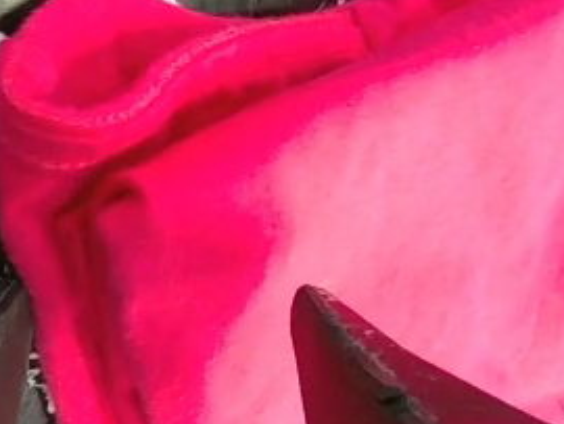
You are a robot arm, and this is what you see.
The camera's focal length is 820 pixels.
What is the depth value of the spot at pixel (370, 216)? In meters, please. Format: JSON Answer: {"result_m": 0.182}
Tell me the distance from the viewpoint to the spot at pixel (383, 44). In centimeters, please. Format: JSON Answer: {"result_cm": 18.1}
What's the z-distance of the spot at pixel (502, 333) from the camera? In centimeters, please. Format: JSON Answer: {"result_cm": 25.3}
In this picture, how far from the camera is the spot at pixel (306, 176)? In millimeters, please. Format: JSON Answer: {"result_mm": 156}
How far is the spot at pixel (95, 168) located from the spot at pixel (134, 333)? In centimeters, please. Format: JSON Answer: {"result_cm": 2.9}
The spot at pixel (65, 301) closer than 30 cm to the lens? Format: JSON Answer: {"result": true}
